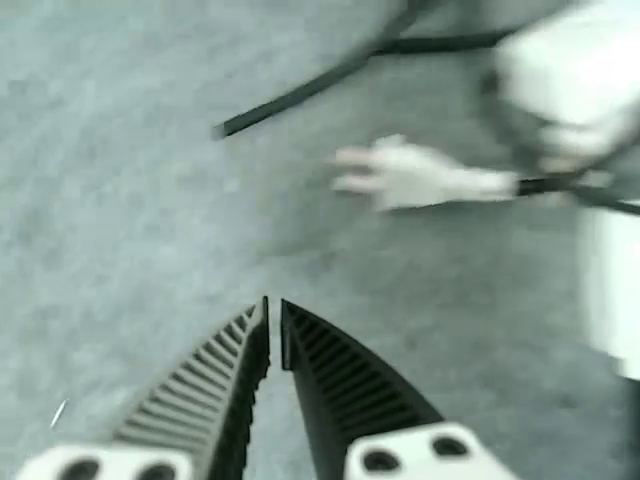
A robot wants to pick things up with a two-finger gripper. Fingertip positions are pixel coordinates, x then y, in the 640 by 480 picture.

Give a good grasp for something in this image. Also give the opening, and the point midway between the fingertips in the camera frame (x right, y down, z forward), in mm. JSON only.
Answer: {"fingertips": [[472, 238], [485, 145]], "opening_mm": 31, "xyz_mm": [54, -16, 152]}

